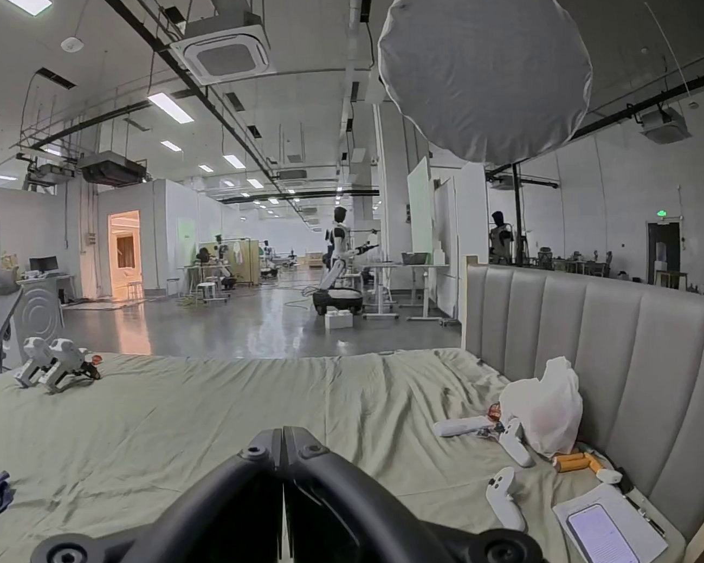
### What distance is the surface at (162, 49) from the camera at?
~99.6 inches

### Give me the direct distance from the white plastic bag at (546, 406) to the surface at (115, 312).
~249.6 inches

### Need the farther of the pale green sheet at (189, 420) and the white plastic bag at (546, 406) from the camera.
The pale green sheet

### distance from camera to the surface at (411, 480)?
~19.2 inches

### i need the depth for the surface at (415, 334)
~132.0 inches

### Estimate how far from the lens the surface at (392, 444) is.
~23.7 inches

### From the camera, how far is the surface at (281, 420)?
~27.3 inches

